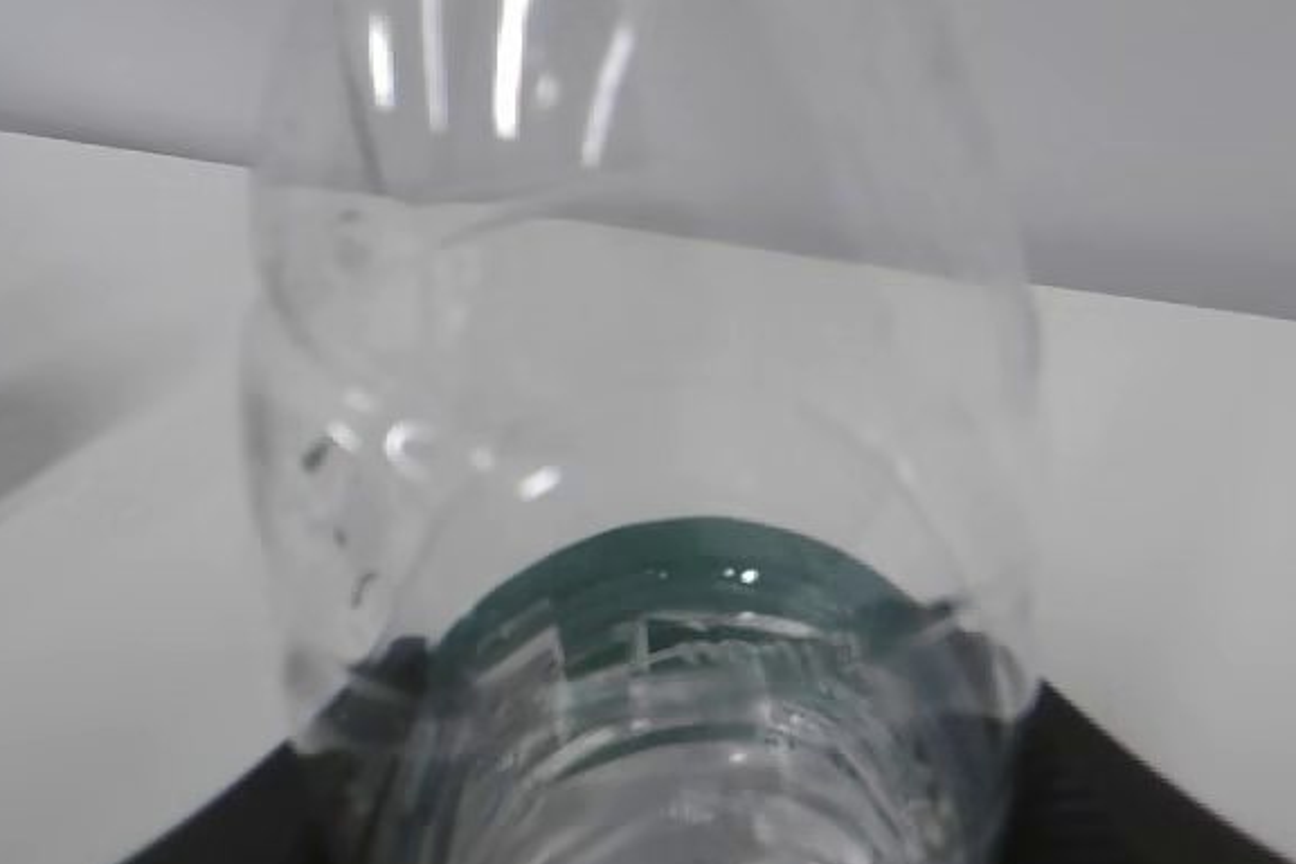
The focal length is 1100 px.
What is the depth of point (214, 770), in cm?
21.5
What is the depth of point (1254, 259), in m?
0.310
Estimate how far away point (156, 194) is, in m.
0.499
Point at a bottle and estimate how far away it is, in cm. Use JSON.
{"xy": [651, 412], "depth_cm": 31.5}
